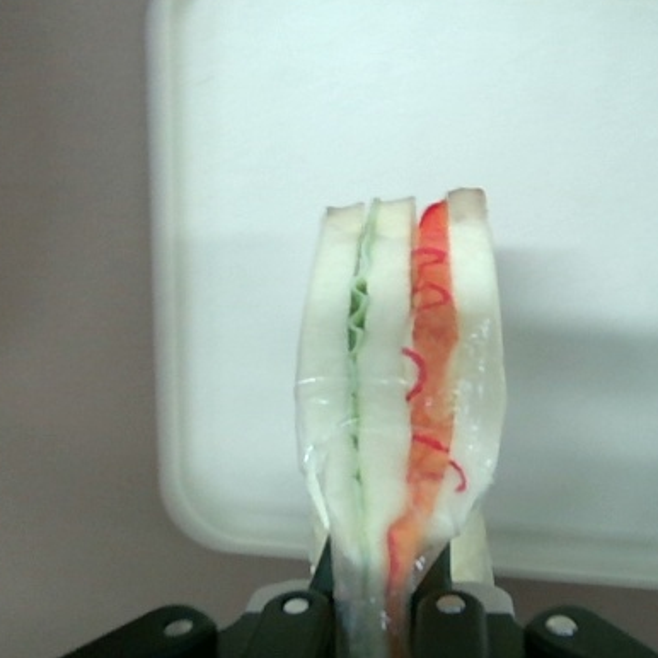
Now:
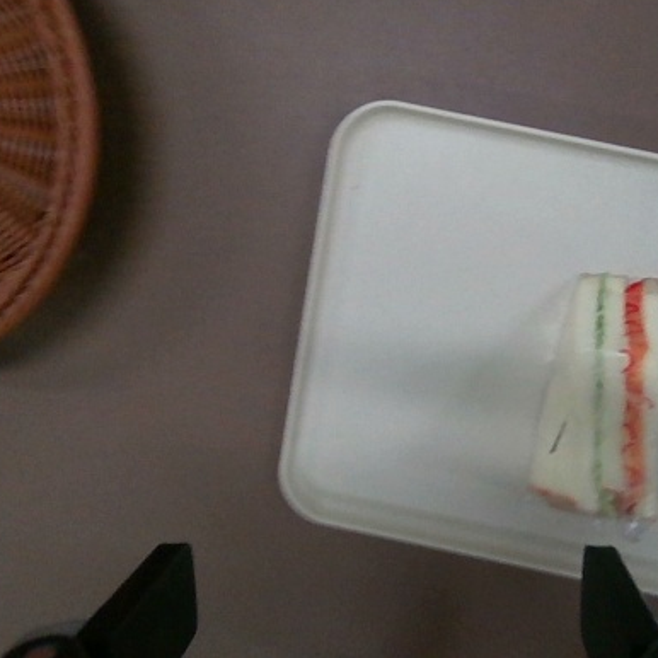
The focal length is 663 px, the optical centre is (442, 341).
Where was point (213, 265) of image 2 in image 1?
[35, 216]
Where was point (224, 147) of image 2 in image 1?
[16, 47]
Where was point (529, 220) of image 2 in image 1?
[451, 92]
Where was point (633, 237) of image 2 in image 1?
[602, 96]
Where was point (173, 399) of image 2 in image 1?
[18, 406]
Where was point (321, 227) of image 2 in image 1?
[168, 143]
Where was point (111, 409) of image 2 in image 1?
out of view
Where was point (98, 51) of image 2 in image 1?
out of view
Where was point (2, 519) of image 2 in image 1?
out of view
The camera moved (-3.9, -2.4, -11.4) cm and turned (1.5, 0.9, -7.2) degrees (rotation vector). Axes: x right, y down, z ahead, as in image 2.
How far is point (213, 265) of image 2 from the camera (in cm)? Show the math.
Match in image 1: (35, 216)
Lens distortion: small
Without the rotation = (35, 216) rotated by (-1.5, -0.9, 7.2) degrees = (41, 182)
Disparity in x = 41 − 213 = -172 px
Pixels from centre = 41 − 442 = -401 px
Depth = (focal length × move right − pixels from centre × move ahead) / disparity = (663 × (-3.9) − (-401) × (-11.4)) / (-172) = (-2585.7 − 4571.4) / (-172) = -7157.1 / (-172) = 41.6 cm
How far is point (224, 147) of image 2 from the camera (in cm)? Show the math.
Match in image 1: (16, 47)
Lens distortion: small
Without the rotation = (16, 47) rotated by (-1.5, -0.9, 7.2) degrees = (46, 13)
Disparity in x = 46 − 224 = -178 px
Pixels from centre = 46 − 442 = -396 px
Depth = (focal length × move right − pixels from centre × move ahead) / disparity = (663 × (-3.9) − (-396) × (-11.4)) / (-178) = (-2585.7 − 4514.4) / (-178) = -7100.1 / (-178) = 39.9 cm
